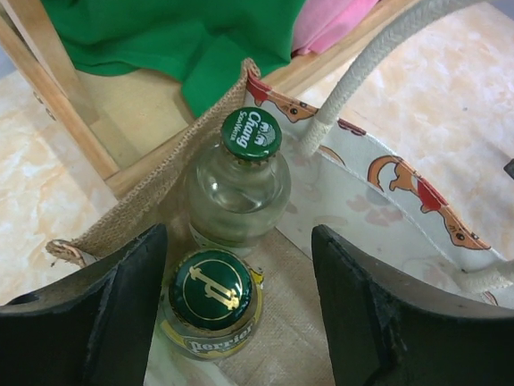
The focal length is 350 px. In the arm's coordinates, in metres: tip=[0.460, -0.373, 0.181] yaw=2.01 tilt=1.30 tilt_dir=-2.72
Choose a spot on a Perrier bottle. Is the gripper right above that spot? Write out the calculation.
Perrier bottle: pixel (211, 299)
Spot straight below the gripper: (229, 289)
Gap right in the image ~ -0.010 m
Gap up in the image ~ -0.032 m
Image right, in the arm's axes = (cos(yaw), sin(yaw)) = (cos(2.01), sin(2.01)) = (-0.425, 0.905)
Image up, in the arm's axes = (-sin(yaw), cos(yaw)) = (-0.905, -0.425)
Move = gap right * image right + gap up * image up = -0.010 * (-0.425, 0.905) + (-0.032) * (-0.905, -0.425) = (0.033, 0.005) m
Target = tip + move = (0.460, -0.373) + (0.033, 0.005) = (0.493, -0.368) m
Length of the move = sqrt(0.033**2 + 0.005**2) = 0.033 m
Lined up (within 0.02 m)? 0.033 >= 0.02, so no
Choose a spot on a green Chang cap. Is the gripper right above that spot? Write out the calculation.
Green Chang cap: pixel (252, 135)
Spot straight below the gripper: (229, 289)
Gap right in the image ~ 0.004 m
Gap up in the image ~ 0.040 m
Image right, in the arm's axes = (cos(yaw), sin(yaw)) = (cos(2.01), sin(2.01)) = (-0.425, 0.905)
Image up, in the arm's axes = (-sin(yaw), cos(yaw)) = (-0.905, -0.425)
Move = gap right * image right + gap up * image up = 0.004 * (-0.425, 0.905) + 0.040 * (-0.905, -0.425) = (-0.038, -0.013) m
Target = tip + move = (0.460, -0.373) + (-0.038, -0.013) = (0.422, -0.386) m
Length of the move = sqrt((-0.038)**2 + (-0.013)**2) = 0.040 m
Lined up (within 0.02 m)? 0.040 >= 0.02, so no
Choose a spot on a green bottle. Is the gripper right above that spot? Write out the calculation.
Green bottle: pixel (237, 180)
Spot straight below the gripper: (229, 289)
Gap right in the image ~ -0.001 m
Gap up in the image ~ 0.030 m
Image right, in the arm's axes = (cos(yaw), sin(yaw)) = (cos(2.01), sin(2.01)) = (-0.425, 0.905)
Image up, in the arm's axes = (-sin(yaw), cos(yaw)) = (-0.905, -0.425)
Move = gap right * image right + gap up * image up = -0.001 * (-0.425, 0.905) + 0.030 * (-0.905, -0.425) = (-0.027, -0.014) m
Target = tip + move = (0.460, -0.373) + (-0.027, -0.014) = (0.433, -0.387) m
Length of the move = sqrt((-0.027)**2 + (-0.014)**2) = 0.030 m
Lined up (within 0.02 m)? 0.030 >= 0.02, so no
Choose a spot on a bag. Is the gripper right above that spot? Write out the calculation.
Bag: pixel (354, 186)
Spot straight below the gripper: (229, 289)
Gap right in the image ~ 0.072 m
Gap up in the image ~ 0.046 m
Image right, in the arm's axes = (cos(yaw), sin(yaw)) = (cos(2.01), sin(2.01)) = (-0.425, 0.905)
Image up, in the arm's axes = (-sin(yaw), cos(yaw)) = (-0.905, -0.425)
Move = gap right * image right + gap up * image up = 0.072 * (-0.425, 0.905) + 0.046 * (-0.905, -0.425) = (-0.072, 0.046) m
Target = tip + move = (0.460, -0.373) + (-0.072, 0.046) = (0.388, -0.327) m
Length of the move = sqrt((-0.072)**2 + 0.046**2) = 0.085 m
Lined up (within 0.02 m)? 0.085 >= 0.02, so no
